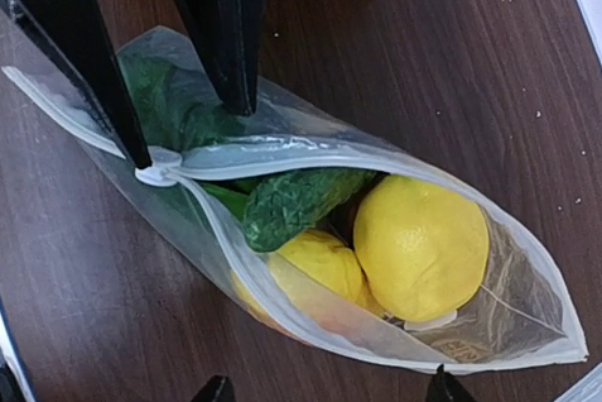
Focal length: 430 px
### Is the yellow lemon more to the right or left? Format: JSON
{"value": "right"}

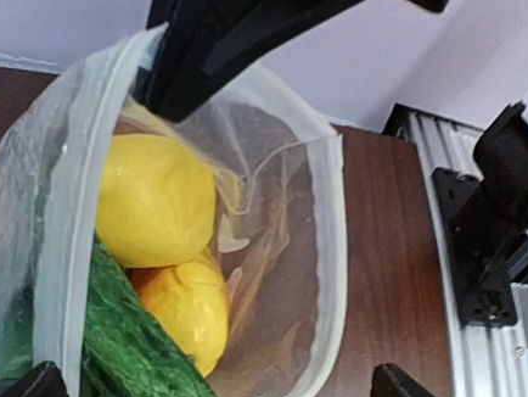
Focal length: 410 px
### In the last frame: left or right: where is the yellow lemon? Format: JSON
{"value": "left"}

